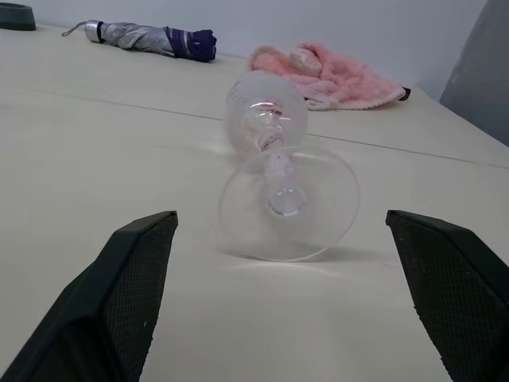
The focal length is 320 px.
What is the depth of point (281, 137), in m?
0.230
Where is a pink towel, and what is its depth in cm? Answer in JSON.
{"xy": [331, 79], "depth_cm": 46.7}
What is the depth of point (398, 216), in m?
0.097
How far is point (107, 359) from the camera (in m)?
0.059
